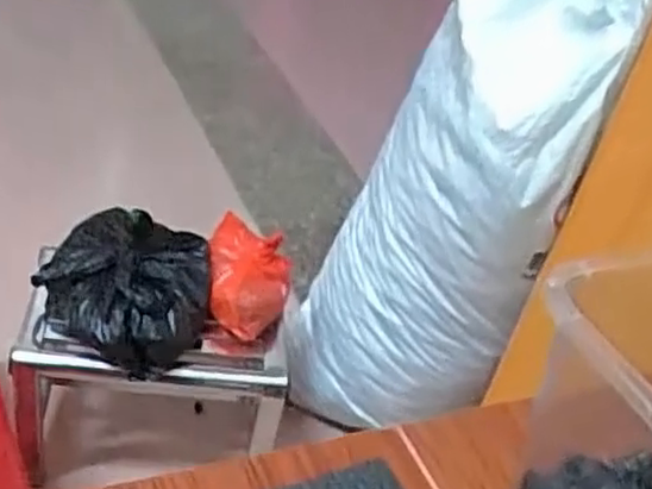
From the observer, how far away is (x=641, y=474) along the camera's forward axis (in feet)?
1.37

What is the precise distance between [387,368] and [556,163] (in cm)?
35.6

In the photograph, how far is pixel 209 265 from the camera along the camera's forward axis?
0.96 m

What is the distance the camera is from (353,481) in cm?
39.9

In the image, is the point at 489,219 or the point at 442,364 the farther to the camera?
the point at 442,364

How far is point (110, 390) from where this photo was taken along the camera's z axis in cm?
110.9

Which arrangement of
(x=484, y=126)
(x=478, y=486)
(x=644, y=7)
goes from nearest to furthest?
1. (x=478, y=486)
2. (x=644, y=7)
3. (x=484, y=126)

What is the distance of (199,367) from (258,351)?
0.08m

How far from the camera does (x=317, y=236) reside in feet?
5.12

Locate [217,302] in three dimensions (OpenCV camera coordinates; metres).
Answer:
(-0.119, 0.064, 0.922)

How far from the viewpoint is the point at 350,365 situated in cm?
102.7

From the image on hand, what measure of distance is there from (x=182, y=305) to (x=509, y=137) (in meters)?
0.39

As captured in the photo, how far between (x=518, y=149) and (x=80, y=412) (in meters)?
0.70

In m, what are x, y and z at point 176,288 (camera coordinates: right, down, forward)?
(-0.162, 0.048, 0.916)

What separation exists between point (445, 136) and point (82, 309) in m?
0.41

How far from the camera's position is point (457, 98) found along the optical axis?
2.485 ft

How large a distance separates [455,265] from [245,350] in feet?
0.83

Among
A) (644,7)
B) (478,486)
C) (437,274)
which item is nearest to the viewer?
(478,486)

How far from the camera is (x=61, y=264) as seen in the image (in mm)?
901

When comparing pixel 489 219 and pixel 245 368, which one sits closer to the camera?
pixel 489 219

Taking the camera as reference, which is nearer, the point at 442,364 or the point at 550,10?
the point at 550,10

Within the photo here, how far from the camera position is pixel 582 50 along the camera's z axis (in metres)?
0.71

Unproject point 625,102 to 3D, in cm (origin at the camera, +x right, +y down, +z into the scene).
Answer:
(22.4, -10.6, 67.5)
